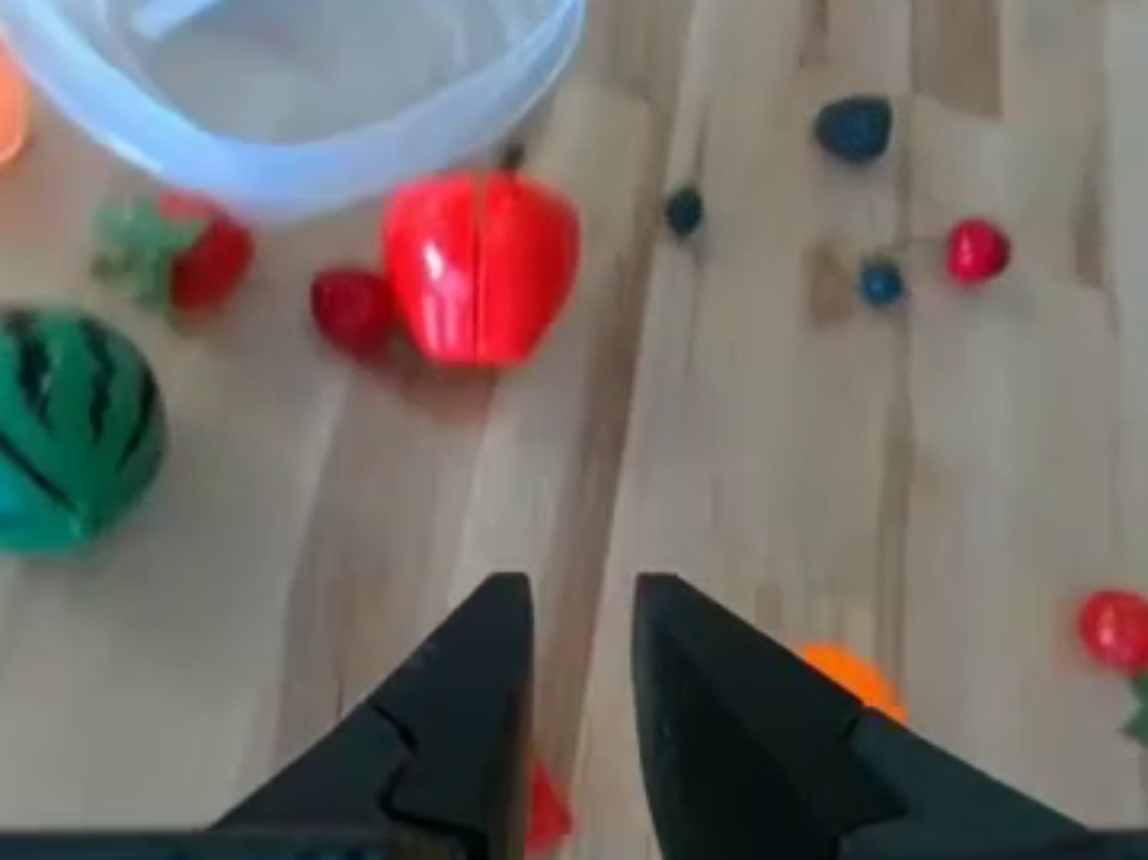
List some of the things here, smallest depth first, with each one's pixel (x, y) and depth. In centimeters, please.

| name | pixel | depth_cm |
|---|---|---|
| toy strawberry | [171, 250] | 28.6 |
| red plastic piece | [478, 266] | 28.6 |
| red plastic piece | [209, 273] | 29.5 |
| red plastic piece | [353, 308] | 30.3 |
| dark blue berry | [682, 209] | 34.9 |
| dark blue berry | [880, 286] | 35.7 |
| red plastic piece | [976, 250] | 36.4 |
| dark blue berry | [852, 129] | 37.3 |

